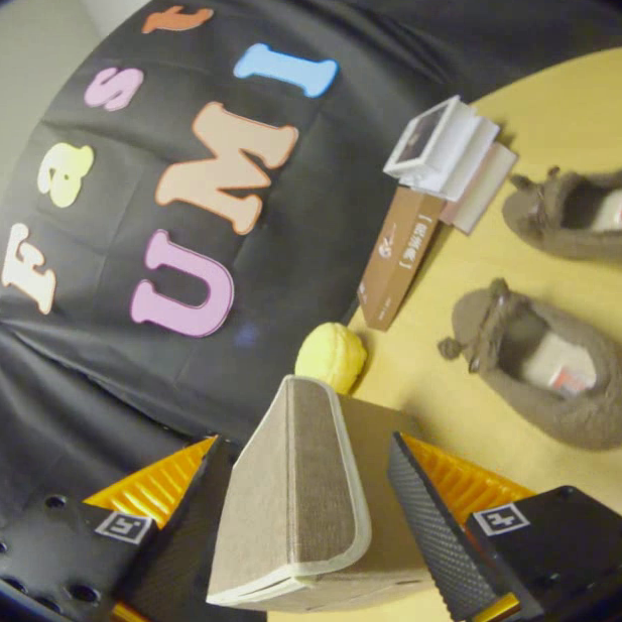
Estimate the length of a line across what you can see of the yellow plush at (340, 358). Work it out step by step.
Physical span ≈ 11.6 cm
Edges: (303, 342), (362, 368)
Apparent span = sqrt((362 - 303)^2 + (368 - 342)^2) = 64 px
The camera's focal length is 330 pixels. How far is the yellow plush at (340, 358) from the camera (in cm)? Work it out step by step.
Depth = focal length * physical span / apparent span = 330 * 11.6 / 64 = 59.8 cm
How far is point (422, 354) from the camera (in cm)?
43.3
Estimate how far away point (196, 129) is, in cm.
76.1
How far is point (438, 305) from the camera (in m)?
0.452
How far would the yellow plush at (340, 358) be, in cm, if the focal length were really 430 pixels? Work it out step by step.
Depth = focal length * physical span / apparent span = 430 * 11.6 / 64 = 77.9 cm
